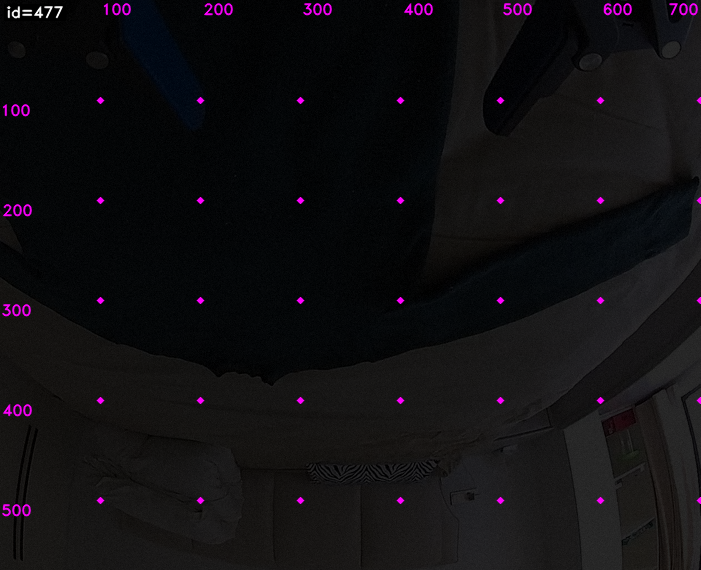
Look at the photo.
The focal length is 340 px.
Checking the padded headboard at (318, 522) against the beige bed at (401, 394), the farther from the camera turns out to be the padded headboard.
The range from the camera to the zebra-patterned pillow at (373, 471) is 1.40 metres.
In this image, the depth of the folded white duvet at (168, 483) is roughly 0.95 metres.
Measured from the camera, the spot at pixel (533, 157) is 0.20 metres away.
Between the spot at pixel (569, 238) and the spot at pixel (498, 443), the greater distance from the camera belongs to the spot at pixel (498, 443).
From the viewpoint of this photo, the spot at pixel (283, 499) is 1.48 metres away.
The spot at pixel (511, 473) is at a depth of 1.81 metres.
